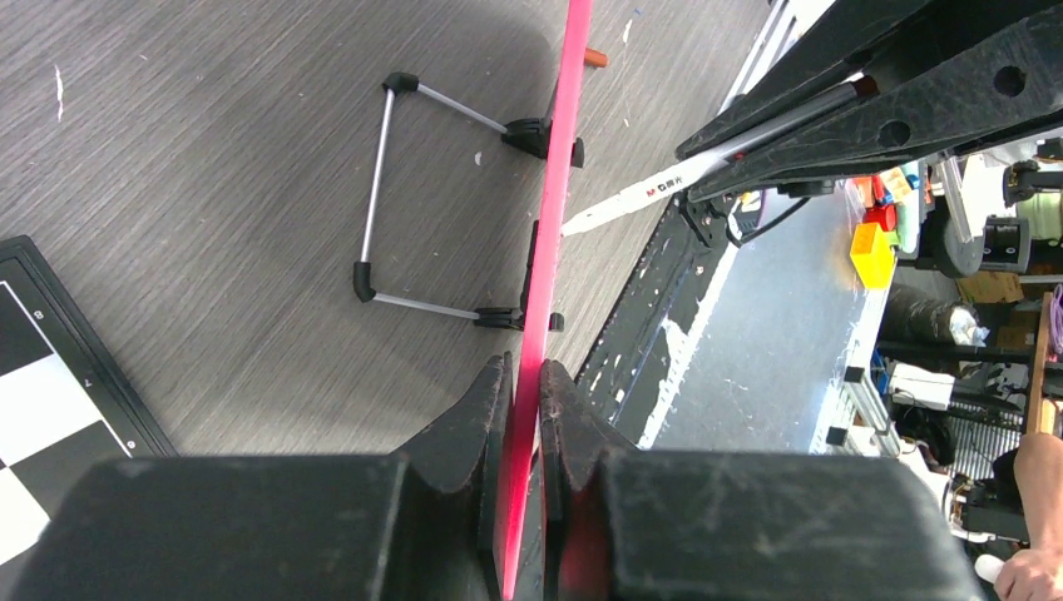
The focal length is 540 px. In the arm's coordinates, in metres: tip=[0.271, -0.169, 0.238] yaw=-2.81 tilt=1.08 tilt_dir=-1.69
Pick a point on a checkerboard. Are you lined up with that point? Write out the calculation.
Checkerboard: at (75, 420)
Going straight down, the gripper lands at: (289, 347)
Error right in the image ~ -0.098 m
Error up in the image ~ -0.030 m
Image right, in the arm's axes = (cos(yaw), sin(yaw)) = (cos(-2.81), sin(-2.81)) = (-0.946, -0.326)
Image up, in the arm's axes = (-sin(yaw), cos(yaw)) = (0.326, -0.946)
Move = error right * image right + error up * image up = -0.098 * (-0.946, -0.326) + (-0.030) * (0.326, -0.946) = (0.083, 0.060) m
New position = tip + move = (0.271, -0.169) + (0.083, 0.060) = (0.354, -0.109) m
Distance to move = sqrt(0.083**2 + 0.060**2) = 0.102 m
Lined up (within 0.02 m)? 0.102 >= 0.02, so no
